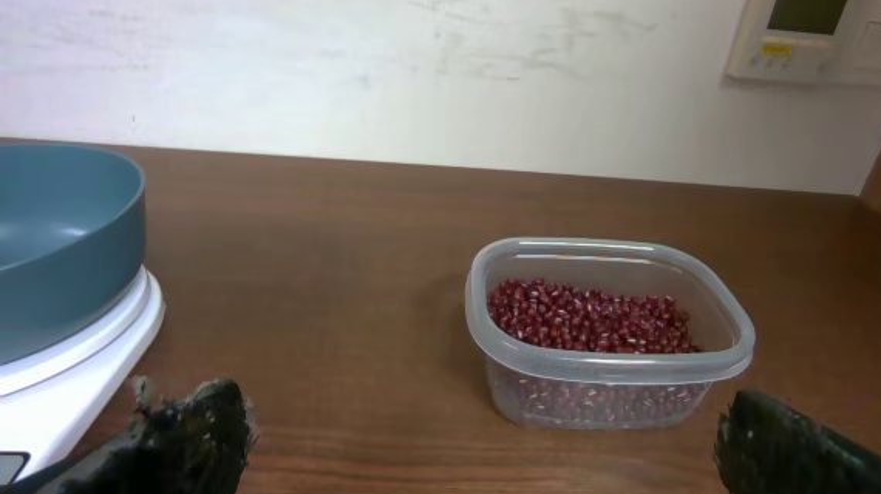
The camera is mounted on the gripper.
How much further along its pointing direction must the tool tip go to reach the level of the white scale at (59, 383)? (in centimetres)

It's 13.1 cm.

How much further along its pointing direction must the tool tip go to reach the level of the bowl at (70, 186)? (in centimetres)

It's 24.1 cm.

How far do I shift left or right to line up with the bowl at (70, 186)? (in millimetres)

284 mm left to line up with the bowl at (70, 186).

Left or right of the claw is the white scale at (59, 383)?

Left, judging by the image.

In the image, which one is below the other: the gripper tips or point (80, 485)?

Point (80, 485) appears below the gripper tips in the image.

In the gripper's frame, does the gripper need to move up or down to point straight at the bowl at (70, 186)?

In the gripper's own frame, the vertical direction toward the bowl at (70, 186) is down.

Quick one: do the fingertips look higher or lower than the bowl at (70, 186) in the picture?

In the picture, the fingertips appear lower than the bowl at (70, 186).

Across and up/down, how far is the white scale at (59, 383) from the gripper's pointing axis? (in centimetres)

The sideways and vertical offset from the gripper's axis to the white scale at (59, 383) is 22.9 cm left and 11.4 cm down.

